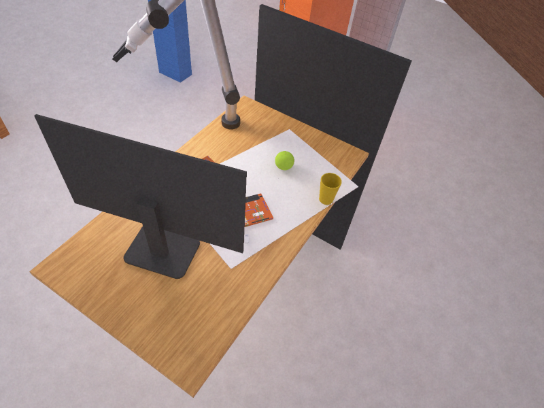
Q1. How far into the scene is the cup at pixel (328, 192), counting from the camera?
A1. It's 1.52 m away.

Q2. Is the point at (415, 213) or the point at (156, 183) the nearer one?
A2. The point at (156, 183), it seems.

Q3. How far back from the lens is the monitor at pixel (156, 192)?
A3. It's about 1.15 m away.

